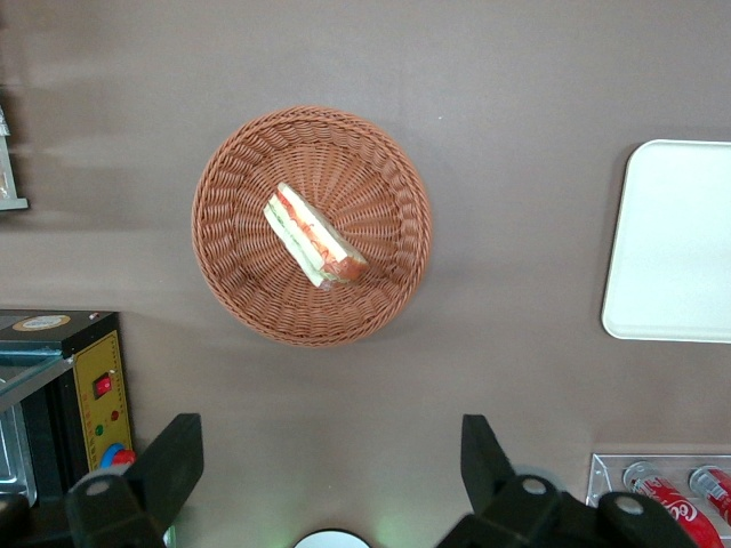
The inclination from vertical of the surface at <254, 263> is 90°.
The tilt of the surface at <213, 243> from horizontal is 59°.
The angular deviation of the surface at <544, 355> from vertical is 90°.
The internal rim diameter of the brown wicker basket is 275 mm.
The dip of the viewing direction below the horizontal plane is 77°.
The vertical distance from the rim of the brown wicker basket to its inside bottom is 42 mm.
